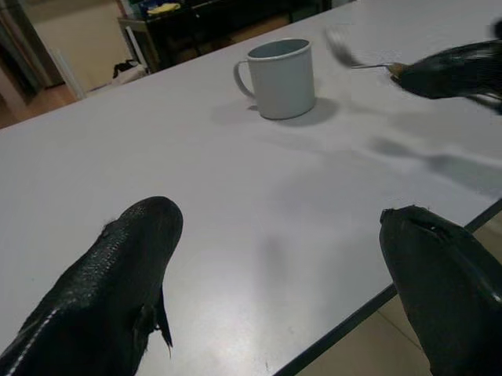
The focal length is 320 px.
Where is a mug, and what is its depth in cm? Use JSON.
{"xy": [276, 76], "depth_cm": 35.4}
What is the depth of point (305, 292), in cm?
21.3
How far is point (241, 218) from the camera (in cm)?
27.8
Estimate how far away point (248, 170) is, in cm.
33.3
